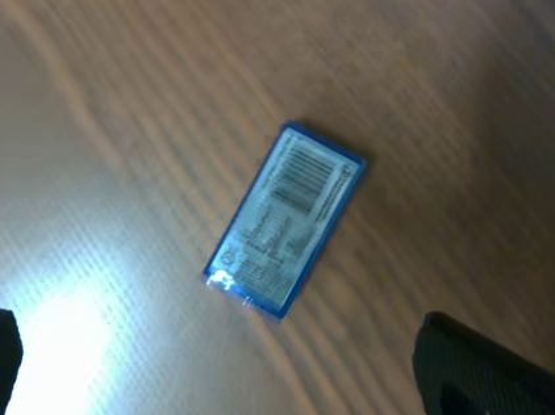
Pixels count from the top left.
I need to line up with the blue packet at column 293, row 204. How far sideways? Right 3.5 cm
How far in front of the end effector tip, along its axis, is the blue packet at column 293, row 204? 9.1 cm
